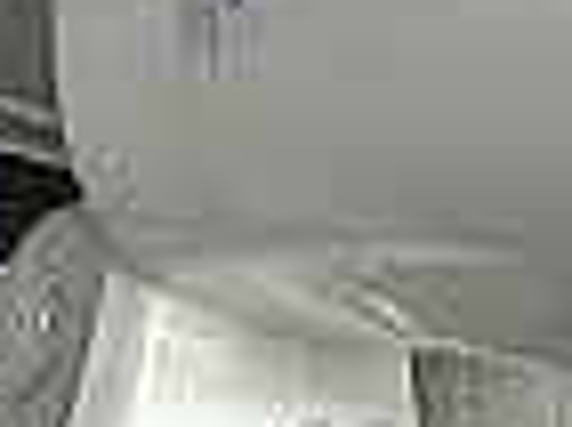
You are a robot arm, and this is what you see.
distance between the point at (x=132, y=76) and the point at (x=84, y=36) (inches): 1.1
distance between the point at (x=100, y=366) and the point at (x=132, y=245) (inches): 2.9
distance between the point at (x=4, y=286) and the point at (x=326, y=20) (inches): 20.0
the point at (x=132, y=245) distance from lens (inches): 12.1
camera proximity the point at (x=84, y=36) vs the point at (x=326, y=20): point at (x=326, y=20)
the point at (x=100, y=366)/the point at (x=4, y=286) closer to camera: point at (x=100, y=366)
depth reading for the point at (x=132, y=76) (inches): 10.3
